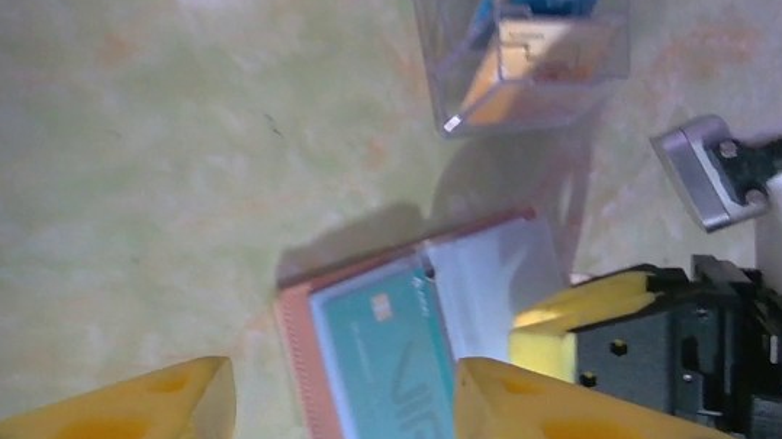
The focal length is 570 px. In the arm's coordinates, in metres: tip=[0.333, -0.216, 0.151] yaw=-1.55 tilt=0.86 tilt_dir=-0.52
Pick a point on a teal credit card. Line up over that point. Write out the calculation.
Teal credit card: pixel (389, 367)
Going straight down, the gripper lands at: (156, 312)
Error right in the image ≈ 0.100 m
Error up in the image ≈ -0.024 m
Image right, in the arm's axes = (cos(yaw), sin(yaw)) = (cos(-1.55), sin(-1.55)) = (0.021, -1.000)
Image up, in the arm's axes = (-sin(yaw), cos(yaw)) = (1.000, 0.021)
Move = error right × image right + error up × image up = 0.100 × (0.021, -1.000) + (-0.024) × (1.000, 0.021) = (-0.022, -0.101) m
Target = tip + move = (0.333, -0.216) + (-0.022, -0.101) = (0.311, -0.317) m
Distance to move = √((-0.022)² + (-0.101)²) = 0.103 m
Lined up before the move (within 0.02 m)? 0.103 ≥ 0.02, so no
